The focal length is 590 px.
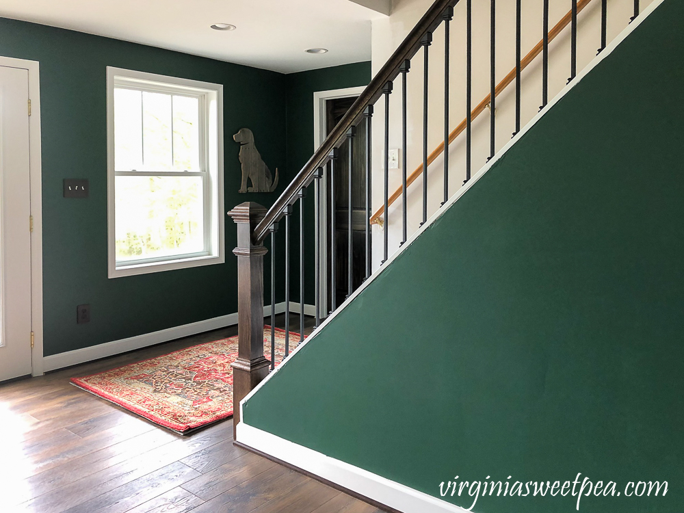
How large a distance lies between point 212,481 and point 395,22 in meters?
2.70

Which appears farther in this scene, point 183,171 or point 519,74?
point 183,171

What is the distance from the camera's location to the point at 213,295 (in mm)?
5062

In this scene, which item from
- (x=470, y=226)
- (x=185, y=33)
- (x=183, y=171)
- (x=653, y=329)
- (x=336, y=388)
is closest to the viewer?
(x=653, y=329)

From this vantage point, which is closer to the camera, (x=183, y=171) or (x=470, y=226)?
(x=470, y=226)

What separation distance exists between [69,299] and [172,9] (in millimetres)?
2029

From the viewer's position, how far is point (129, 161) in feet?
14.5

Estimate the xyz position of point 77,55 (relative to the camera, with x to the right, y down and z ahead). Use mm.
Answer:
(-1776, -1353, 3971)

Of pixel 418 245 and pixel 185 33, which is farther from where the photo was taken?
pixel 185 33

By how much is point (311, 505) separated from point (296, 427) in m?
0.35

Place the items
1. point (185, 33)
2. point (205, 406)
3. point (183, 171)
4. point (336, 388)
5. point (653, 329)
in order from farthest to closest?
point (183, 171) > point (185, 33) > point (205, 406) > point (336, 388) > point (653, 329)

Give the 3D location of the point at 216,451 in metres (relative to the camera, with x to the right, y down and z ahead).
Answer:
(-0.59, 0.92, 2.78)

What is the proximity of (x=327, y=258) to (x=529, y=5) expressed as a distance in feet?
9.83

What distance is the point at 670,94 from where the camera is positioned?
161 centimetres

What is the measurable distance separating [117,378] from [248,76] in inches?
111

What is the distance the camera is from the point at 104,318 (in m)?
4.27

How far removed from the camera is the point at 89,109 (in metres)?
4.06

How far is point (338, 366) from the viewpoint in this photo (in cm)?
238

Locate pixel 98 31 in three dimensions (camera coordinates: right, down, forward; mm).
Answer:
(-1638, -1509, 3971)

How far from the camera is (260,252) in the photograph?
2.78 meters

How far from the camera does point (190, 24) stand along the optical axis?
3799 mm

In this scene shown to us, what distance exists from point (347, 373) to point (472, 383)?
544 millimetres

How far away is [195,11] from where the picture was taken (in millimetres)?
3504
